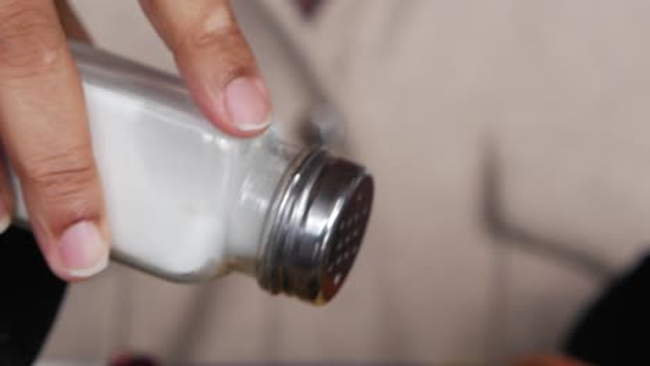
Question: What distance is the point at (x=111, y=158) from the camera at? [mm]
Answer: Approx. 287 millimeters

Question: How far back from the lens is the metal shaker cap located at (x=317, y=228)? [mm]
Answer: Approx. 280 millimeters

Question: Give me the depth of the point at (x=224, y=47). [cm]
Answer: Approx. 28.0 centimeters

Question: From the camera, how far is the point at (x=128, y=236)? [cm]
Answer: Approx. 28.9 centimeters

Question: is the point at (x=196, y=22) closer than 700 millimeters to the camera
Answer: Yes

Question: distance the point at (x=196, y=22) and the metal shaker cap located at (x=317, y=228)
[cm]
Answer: Approx. 5.1 centimeters

